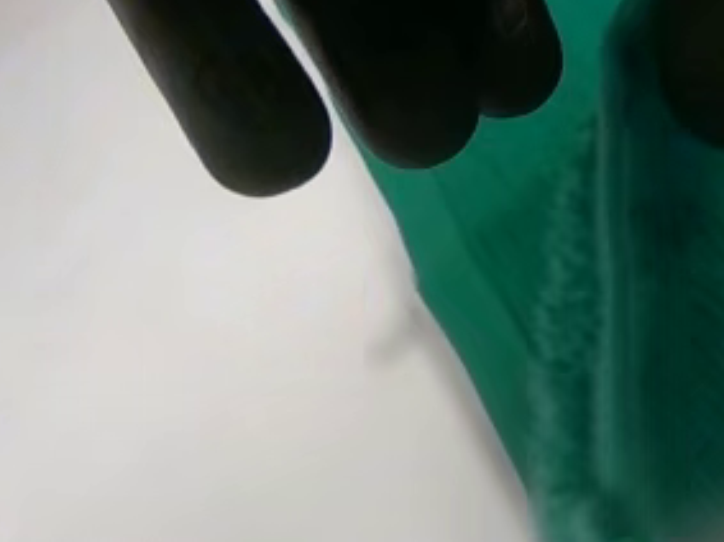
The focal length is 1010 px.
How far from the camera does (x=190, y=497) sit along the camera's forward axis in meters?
0.307

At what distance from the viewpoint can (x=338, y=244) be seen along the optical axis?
1.034 feet

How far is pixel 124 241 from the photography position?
1.332 ft

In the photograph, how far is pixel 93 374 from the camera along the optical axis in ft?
1.230

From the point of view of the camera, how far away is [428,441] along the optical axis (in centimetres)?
25.4

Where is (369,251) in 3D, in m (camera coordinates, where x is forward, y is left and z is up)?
(0.303, -0.003, 0.006)

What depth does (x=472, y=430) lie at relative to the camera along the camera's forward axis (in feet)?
0.809

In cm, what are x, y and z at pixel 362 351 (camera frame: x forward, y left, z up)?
(28.5, -0.1, -2.2)

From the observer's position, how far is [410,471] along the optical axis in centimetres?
25.4

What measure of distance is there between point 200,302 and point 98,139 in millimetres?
150

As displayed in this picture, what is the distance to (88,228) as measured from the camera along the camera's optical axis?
0.431 meters

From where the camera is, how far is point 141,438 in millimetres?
337

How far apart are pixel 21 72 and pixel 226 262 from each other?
0.972 feet

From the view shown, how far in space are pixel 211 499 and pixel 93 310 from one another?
123 millimetres

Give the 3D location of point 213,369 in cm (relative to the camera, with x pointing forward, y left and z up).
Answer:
(32.8, 4.5, -3.0)

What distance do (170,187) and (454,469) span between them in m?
0.199
